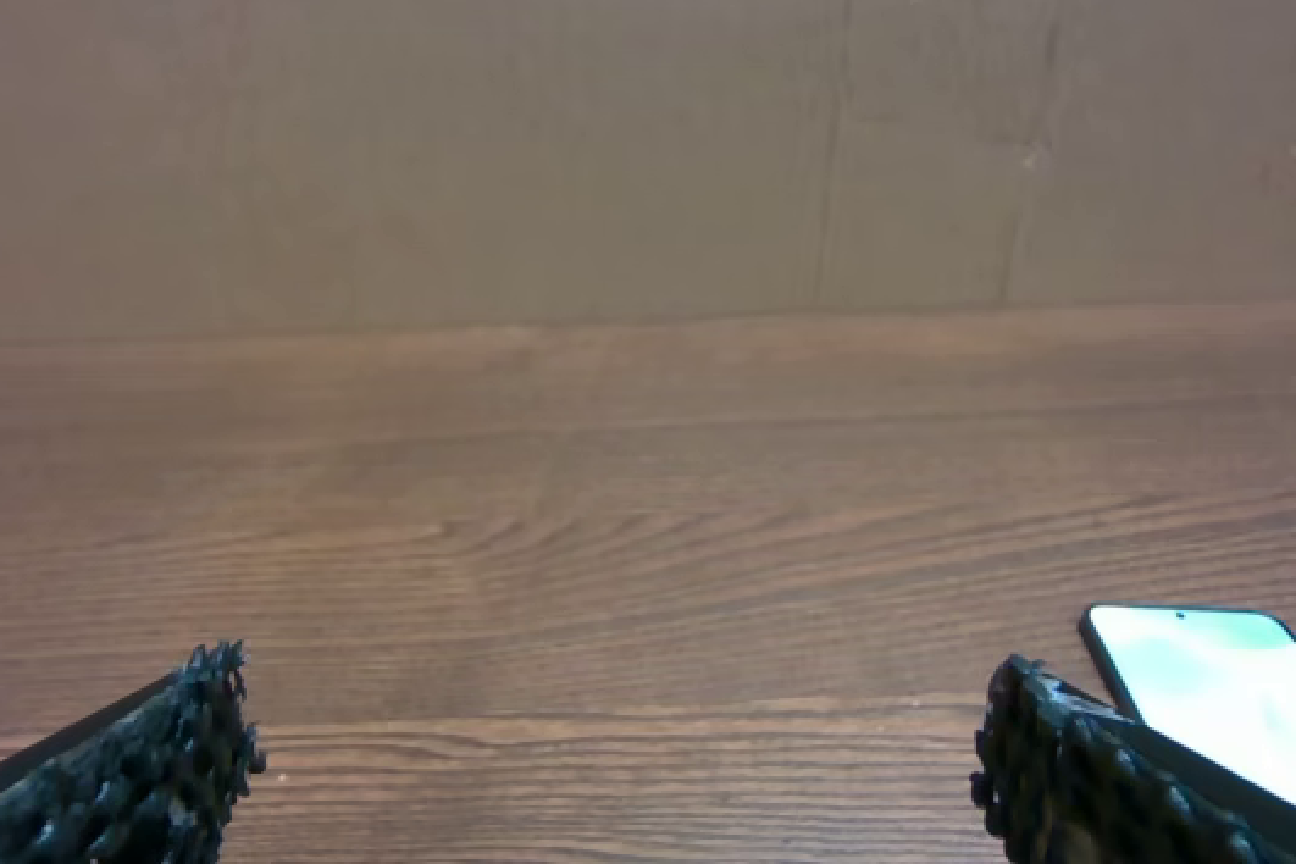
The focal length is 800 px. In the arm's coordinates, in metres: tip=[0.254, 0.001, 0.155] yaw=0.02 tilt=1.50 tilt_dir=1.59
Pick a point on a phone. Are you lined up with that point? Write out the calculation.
Phone: at (1245, 704)
Spot straight below the gripper: below the image
Gap right in the image ≈ 0.222 m
Gap up in the image ≈ 0.129 m
Image right, in the arm's axes = (cos(yaw), sin(yaw)) = (cos(0.02), sin(0.02)) = (1.000, 0.020)
Image up, in the arm's axes = (-sin(yaw), cos(yaw)) = (-0.020, 1.000)
Move = gap right × image right + gap up × image up = 0.222 × (1.000, 0.020) + 0.129 × (-0.020, 1.000) = (0.219, 0.133) m
Goal = tip + move = (0.254, 0.001) + (0.219, 0.133) = (0.473, 0.134) m
Distance to move = √(0.219² + 0.133²) = 0.256 m
Lined up (within 0.02 m)? 0.256 ≥ 0.02, so no
